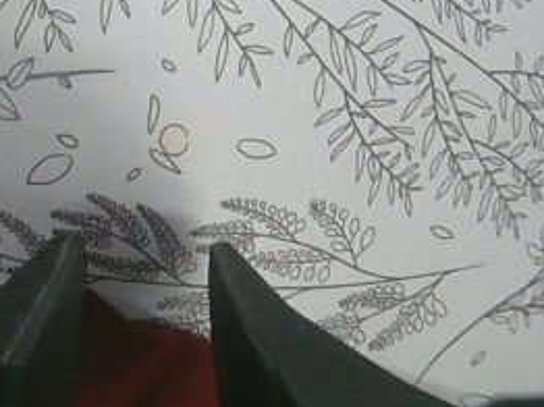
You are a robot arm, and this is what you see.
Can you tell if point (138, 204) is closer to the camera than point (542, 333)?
yes

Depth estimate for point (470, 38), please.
168 millimeters

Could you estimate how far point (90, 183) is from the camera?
146 millimeters

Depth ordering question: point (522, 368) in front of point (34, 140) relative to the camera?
no

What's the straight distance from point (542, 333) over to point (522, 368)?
9 millimeters

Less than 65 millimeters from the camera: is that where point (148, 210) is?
no

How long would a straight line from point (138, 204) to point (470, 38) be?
74 millimeters

